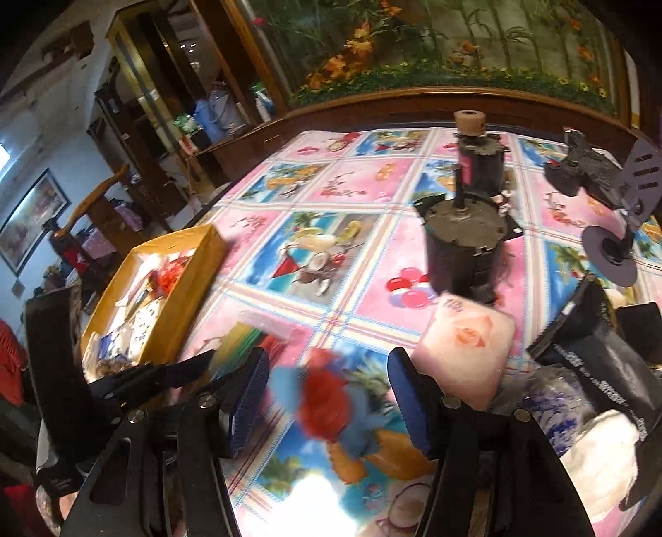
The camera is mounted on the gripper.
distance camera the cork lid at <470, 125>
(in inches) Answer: 7.5 in, roughly.
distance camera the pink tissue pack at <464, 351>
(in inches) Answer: 4.9 in, roughly.
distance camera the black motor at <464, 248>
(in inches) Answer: 5.1 in, roughly.
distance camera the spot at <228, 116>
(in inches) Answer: 51.1 in, roughly.
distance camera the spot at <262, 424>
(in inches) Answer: 6.3 in, roughly.
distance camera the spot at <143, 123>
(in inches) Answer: 102.8 in, roughly.
